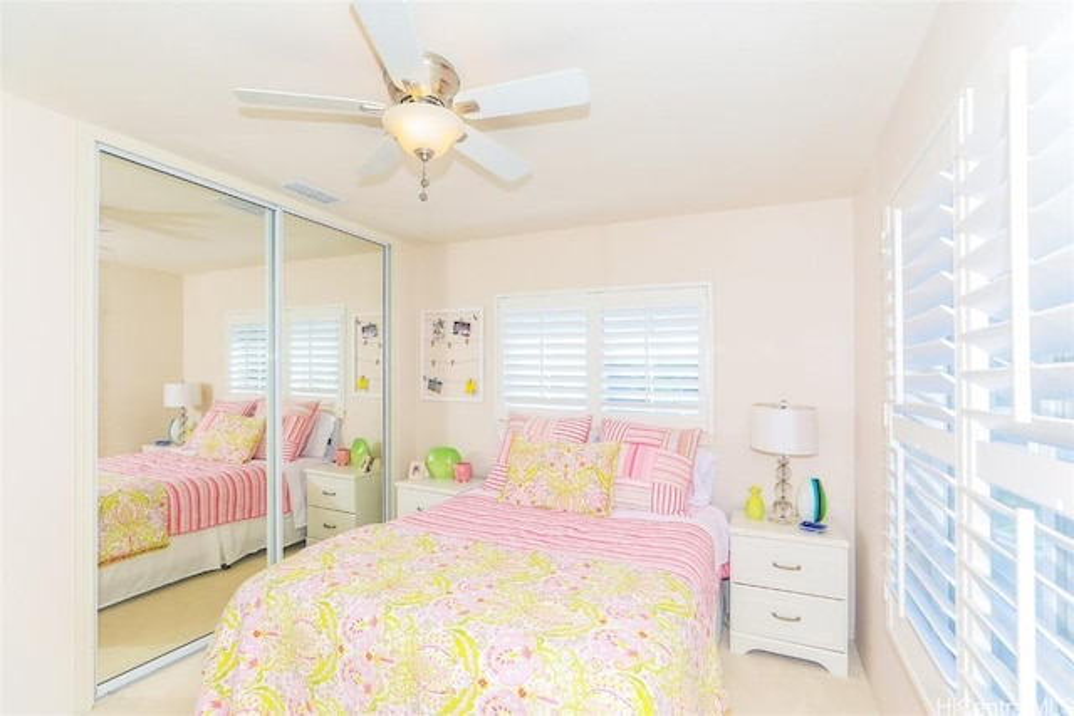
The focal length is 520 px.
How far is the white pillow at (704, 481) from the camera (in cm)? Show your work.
Edge pixels: (706, 449), (700, 507)
Real span ≈ 33.1 cm
Span in pixels = √((706 - 700)² + (507 - 449)²) = 58 px
Depth = focal length · real span / span in pixels = 520 · 33.1 / 58 = 296.8 cm
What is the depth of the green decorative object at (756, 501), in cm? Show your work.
Edge pixels: (754, 484), (754, 521)
Real span ≈ 19.3 cm
Span in pixels = 521 - 484 = 37 px
Depth = focal length · real span / span in pixels = 520 · 19.3 / 37 = 271.2 cm
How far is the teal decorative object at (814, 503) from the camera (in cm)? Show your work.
Edge pixels: (812, 477), (812, 522)
Real span ≈ 23.6 cm
Span in pixels = 522 - 477 = 45 px
Depth = focal length · real span / span in pixels = 520 · 23.6 / 45 = 272.7 cm
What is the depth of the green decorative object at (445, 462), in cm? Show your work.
Edge pixels: (424, 460), (462, 460)
Real span ≈ 26.4 cm
Span in pixels = 462 - 424 = 38 px
Depth = focal length · real span / span in pixels = 520 · 26.4 / 38 = 361.3 cm
